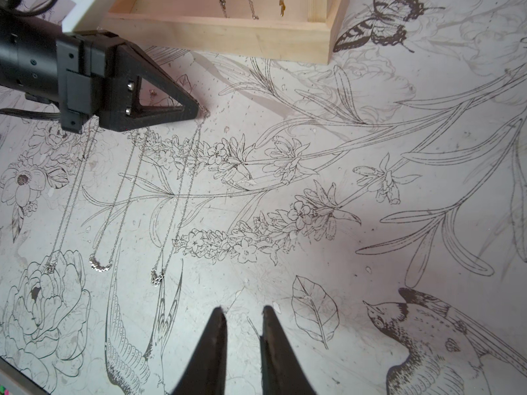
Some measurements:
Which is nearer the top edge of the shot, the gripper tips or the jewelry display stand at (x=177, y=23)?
The jewelry display stand at (x=177, y=23)
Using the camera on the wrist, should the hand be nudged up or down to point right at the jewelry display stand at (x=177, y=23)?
Up
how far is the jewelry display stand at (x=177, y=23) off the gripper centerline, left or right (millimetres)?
71 mm to the left
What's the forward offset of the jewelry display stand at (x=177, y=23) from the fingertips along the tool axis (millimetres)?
231 mm
